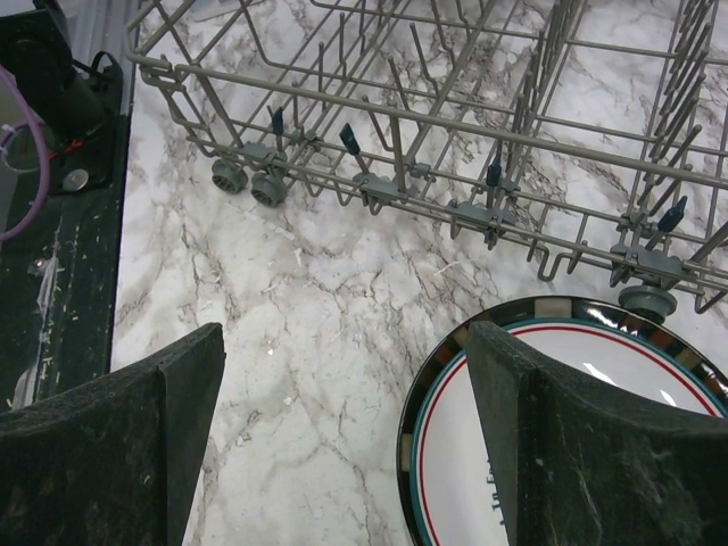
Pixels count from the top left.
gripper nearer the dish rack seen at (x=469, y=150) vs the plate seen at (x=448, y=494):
the plate
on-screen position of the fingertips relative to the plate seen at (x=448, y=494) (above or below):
above
